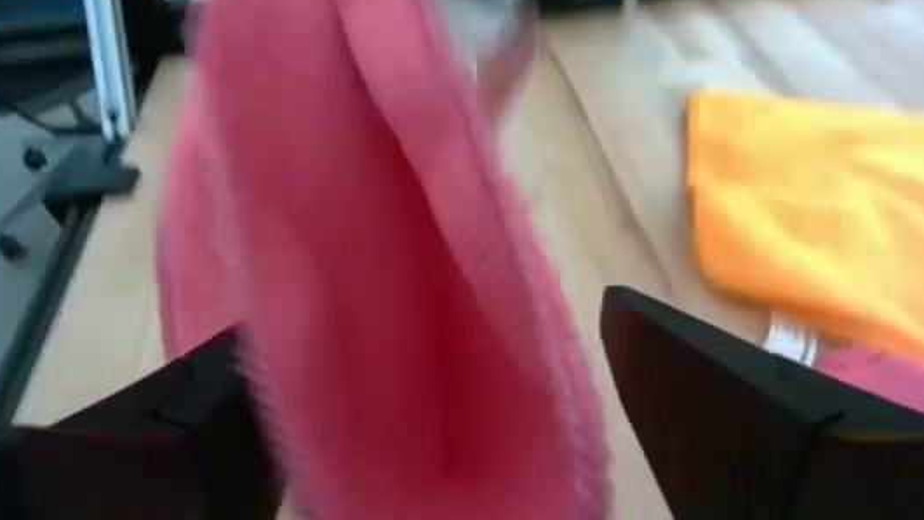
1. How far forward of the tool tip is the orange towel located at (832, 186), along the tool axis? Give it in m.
0.199 m
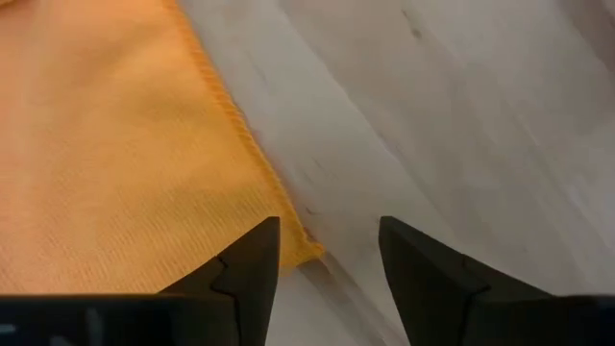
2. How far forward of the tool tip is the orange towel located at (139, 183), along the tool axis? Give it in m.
0.014 m
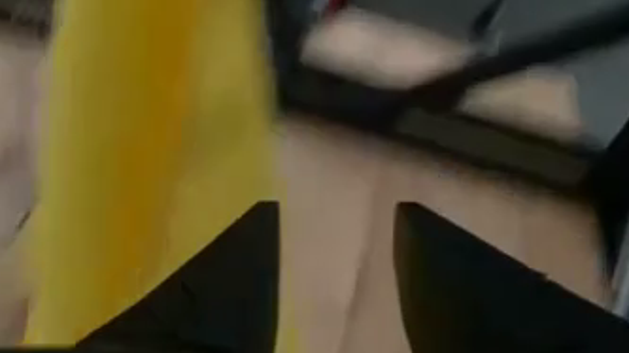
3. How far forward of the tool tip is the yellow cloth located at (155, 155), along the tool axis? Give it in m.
0.035 m
